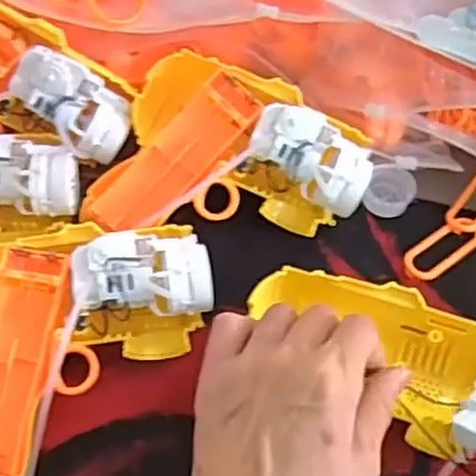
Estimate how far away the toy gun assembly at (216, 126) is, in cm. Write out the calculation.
Edges: (80, 219), (332, 219)
Actual span ≈ 14.4 cm
Apparent span = 332 - 80 = 252 px
Focal length ≈ 690 px
Depth = focal length * actual span / apparent span = 690 * 14.4 / 252 = 39.4 cm
